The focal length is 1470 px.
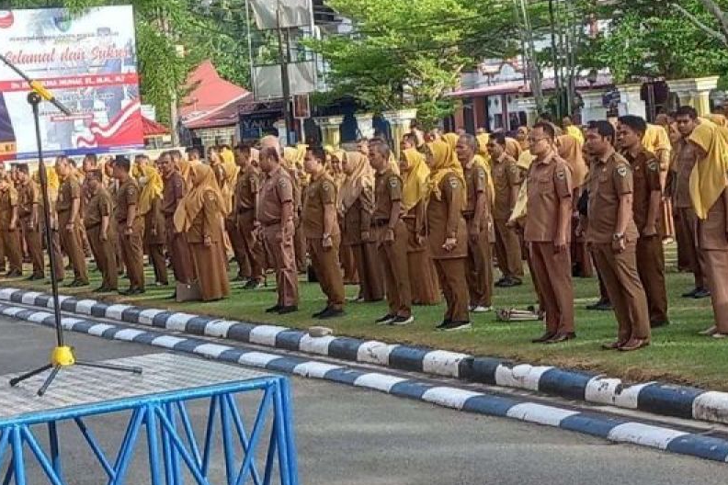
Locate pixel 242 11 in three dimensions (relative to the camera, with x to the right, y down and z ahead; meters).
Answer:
(-6.62, -12.56, 79.38)

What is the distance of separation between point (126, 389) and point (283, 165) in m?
12.3

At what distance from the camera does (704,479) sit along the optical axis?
8.00 m

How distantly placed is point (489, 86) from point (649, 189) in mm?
50303

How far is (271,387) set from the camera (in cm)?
545

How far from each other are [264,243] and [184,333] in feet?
5.54

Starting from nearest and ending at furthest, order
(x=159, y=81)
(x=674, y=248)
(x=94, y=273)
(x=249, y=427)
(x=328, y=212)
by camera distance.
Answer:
(x=249, y=427), (x=328, y=212), (x=674, y=248), (x=94, y=273), (x=159, y=81)

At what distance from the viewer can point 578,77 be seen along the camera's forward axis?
51.0m

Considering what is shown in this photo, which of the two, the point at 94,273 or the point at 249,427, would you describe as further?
the point at 94,273

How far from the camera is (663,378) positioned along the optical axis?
10.4 m

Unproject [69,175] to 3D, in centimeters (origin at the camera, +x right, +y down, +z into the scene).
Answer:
(-502, -114, 2498)

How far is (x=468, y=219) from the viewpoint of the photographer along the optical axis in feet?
51.7

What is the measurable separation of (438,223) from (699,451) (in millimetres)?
6306

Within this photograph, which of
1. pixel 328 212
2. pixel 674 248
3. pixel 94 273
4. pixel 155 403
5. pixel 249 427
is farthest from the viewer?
pixel 94 273

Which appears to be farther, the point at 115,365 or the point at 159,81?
the point at 159,81

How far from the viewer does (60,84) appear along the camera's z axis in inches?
1218

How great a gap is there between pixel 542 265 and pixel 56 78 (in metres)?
20.1

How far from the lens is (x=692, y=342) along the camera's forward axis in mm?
12003

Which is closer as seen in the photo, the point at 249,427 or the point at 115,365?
the point at 115,365

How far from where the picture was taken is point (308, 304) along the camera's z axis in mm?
18105

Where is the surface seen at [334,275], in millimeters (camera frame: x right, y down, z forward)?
(-338, 369, 16610)

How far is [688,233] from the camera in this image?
1533cm

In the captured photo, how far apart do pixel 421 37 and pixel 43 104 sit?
67.4ft
